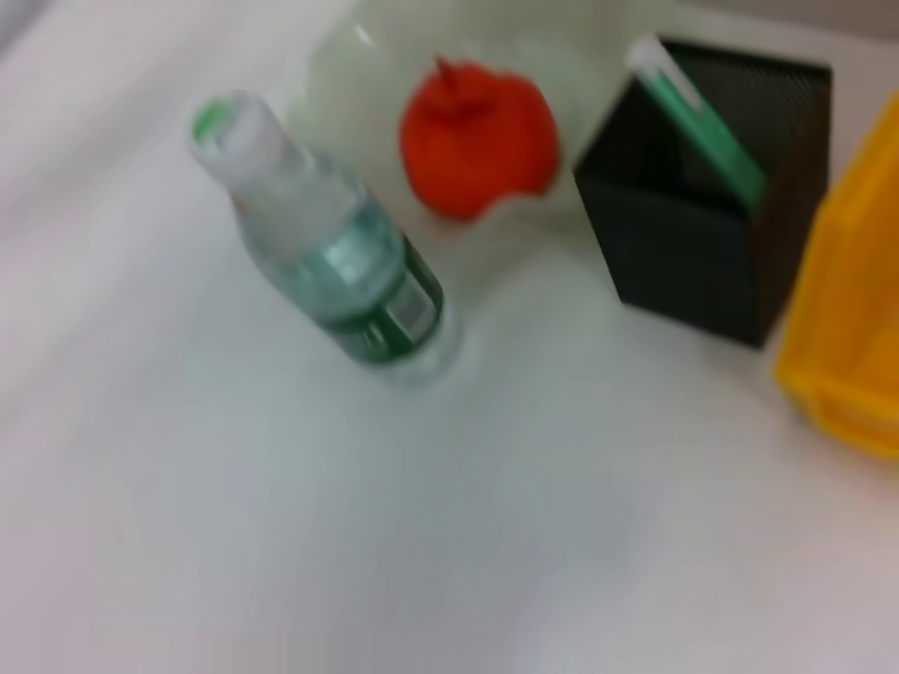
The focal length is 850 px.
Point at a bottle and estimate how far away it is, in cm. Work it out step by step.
Location: (319, 238)
Edge pixels: (270, 280), (373, 197)
Size in pixels = sqrt((373 - 270)**2 + (280 - 197)**2) = 132 px
Physical size ~ 5.6 cm
Depth = focal length * physical size / size in pixels = 850 * 5.6 / 132 = 36.1 cm
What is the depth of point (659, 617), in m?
0.35
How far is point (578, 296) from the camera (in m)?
0.43
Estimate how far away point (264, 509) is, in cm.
43.4
